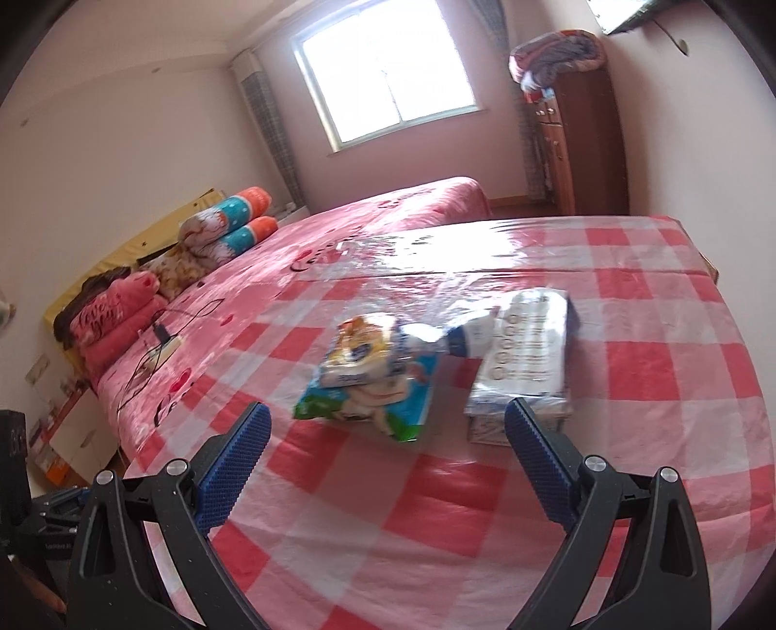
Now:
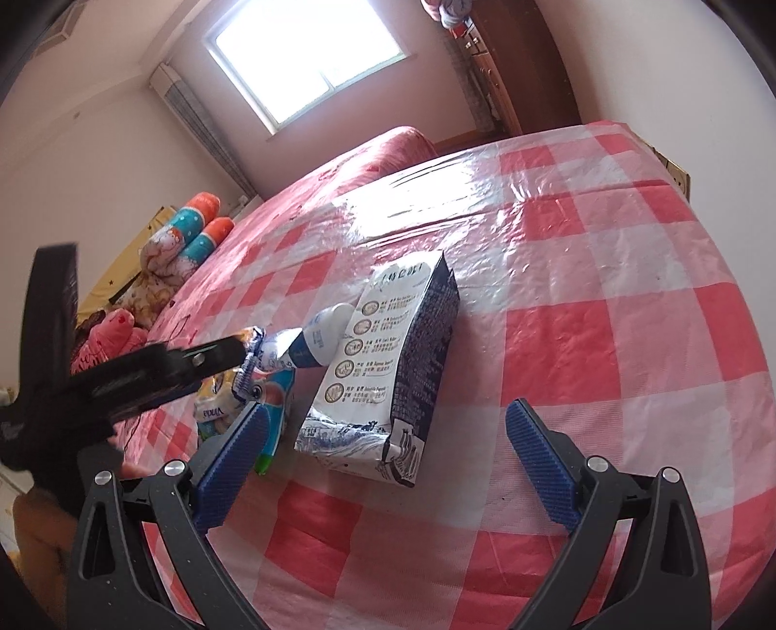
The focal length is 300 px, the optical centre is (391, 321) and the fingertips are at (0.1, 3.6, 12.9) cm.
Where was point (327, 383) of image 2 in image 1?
[489, 366]
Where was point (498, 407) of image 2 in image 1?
[608, 400]
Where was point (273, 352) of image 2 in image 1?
[418, 337]
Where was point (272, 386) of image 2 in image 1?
[418, 365]
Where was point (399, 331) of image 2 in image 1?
[547, 337]
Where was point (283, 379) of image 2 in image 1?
[427, 362]
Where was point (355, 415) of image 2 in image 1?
[525, 388]
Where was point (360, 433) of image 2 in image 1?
[536, 398]
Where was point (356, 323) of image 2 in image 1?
[504, 328]
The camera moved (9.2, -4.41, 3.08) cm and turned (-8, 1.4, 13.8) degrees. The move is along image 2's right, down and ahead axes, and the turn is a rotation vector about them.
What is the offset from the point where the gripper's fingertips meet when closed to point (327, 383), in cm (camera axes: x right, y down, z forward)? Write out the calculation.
Match in image 1: (489, 366)
Lens distortion: small
Corrected for the turn = (489, 366) rotated by (8, -1.4, -13.8) degrees = (483, 301)
Shift in x = 483 − 327 = 156 px
Pixels from centre = 483 − 391 = 92 px
Depth = (focal length × move right − pixels from centre × move ahead) / shift = (300 × 9.2 − 92 × 3.08) / 156 = (2760 − 283.36) / 156 = 2476.64 / 156 = 15.9 cm
Right of the camera ≈ -3.5 cm
Down from the camera ≈ 3.4 cm
Offset = (right, down, depth) − fingertips = (-3.5, 3.4, 15.9) − (0.1, 3.6, 12.9) = (-3.6, -0.2, 3.0) cm
If I closed now, would that point be between the fingertips? no
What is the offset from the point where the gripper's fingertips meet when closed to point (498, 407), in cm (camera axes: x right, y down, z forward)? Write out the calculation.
Match in image 1: (608, 400)
Lens distortion: too large to triangulate
Estimated depth ≈ 12.6 cm
Right of the camera ≈ 4.9 cm
Down from the camera ≈ 3.9 cm
Offset = (right, down, depth) − fingertips = (4.9, 3.9, 12.6) − (0.1, 3.6, 12.9) = (4.8, 0.3, -0.3) cm
If I closed now, would that point be between the fingertips? maybe
